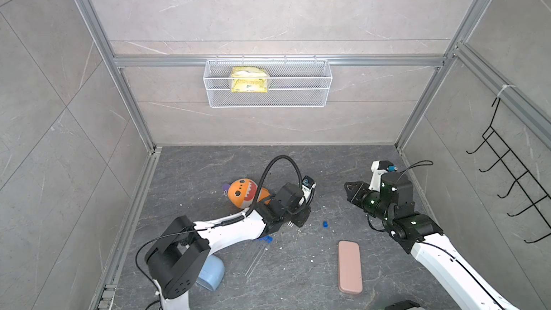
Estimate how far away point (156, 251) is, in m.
0.499
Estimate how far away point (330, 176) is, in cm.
112.1
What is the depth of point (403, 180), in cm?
58.9
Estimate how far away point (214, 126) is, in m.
1.196
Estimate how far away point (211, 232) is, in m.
0.512
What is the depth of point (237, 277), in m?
0.857
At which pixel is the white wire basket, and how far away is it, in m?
(288, 87), 0.958 m
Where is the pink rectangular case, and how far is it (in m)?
(349, 282), 0.821 m
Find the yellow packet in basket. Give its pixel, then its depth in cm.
(254, 81), 88.2 cm
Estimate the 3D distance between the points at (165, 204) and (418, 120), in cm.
112.0
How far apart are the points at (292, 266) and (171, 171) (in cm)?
64.4
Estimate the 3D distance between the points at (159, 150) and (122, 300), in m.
0.652
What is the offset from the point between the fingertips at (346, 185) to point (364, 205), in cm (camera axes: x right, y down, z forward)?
1.2, 4.5, -11.2
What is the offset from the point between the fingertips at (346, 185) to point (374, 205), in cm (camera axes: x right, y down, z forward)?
2.6, 4.1, -14.3
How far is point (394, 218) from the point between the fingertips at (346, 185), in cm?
22.3
